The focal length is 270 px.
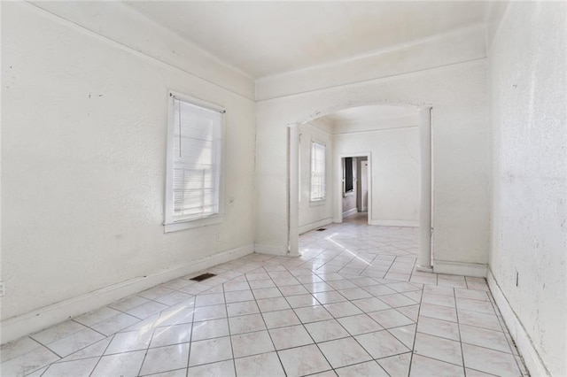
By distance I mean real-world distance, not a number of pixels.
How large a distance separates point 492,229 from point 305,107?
9.58 ft

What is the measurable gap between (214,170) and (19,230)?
7.08 ft

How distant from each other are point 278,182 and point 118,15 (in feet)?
9.45

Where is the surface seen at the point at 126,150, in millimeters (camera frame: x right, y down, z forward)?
(-1613, -386, 2764)

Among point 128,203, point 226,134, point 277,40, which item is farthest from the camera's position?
point 226,134

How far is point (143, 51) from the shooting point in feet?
9.58

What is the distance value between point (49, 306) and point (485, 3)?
491cm

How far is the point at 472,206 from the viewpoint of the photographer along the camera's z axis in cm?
322

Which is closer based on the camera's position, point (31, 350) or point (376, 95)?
point (31, 350)

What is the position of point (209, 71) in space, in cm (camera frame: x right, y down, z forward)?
(-103, -164, 376)

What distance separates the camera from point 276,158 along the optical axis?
4.48m

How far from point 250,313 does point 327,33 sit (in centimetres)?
319

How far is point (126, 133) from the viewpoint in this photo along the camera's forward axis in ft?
9.05

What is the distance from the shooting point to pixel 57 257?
226 cm

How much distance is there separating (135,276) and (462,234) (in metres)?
3.79

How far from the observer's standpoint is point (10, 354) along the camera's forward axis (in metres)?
1.83

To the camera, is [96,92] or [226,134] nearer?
[96,92]

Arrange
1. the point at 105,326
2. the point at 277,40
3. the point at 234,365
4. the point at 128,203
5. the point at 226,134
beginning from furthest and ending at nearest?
the point at 226,134 > the point at 277,40 > the point at 128,203 > the point at 105,326 > the point at 234,365

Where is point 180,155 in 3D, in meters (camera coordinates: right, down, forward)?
(-1.27, -0.41, 3.32)

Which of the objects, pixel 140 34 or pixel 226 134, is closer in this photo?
pixel 140 34

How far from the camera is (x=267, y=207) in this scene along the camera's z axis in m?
4.56

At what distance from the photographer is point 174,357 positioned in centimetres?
177

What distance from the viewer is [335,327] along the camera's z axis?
7.00ft
